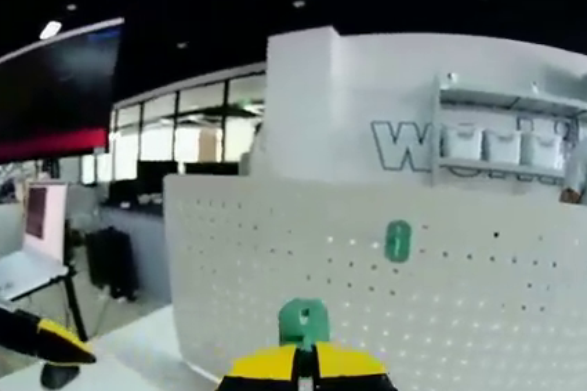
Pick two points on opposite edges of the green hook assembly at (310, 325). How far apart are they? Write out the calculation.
Real size ≈ 2.4 cm
Edge pixels: (279, 325), (329, 325)
Apparent size = 329 - 279 = 50 px
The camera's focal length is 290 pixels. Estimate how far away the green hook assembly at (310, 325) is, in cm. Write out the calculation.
Depth = focal length * real size / apparent size = 290 * 2.4 / 50 = 13.9 cm
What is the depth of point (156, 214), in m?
2.249
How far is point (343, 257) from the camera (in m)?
0.326
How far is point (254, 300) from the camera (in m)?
0.390
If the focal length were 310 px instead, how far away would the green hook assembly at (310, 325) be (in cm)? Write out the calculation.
Depth = focal length * real size / apparent size = 310 * 2.4 / 50 = 14.9 cm
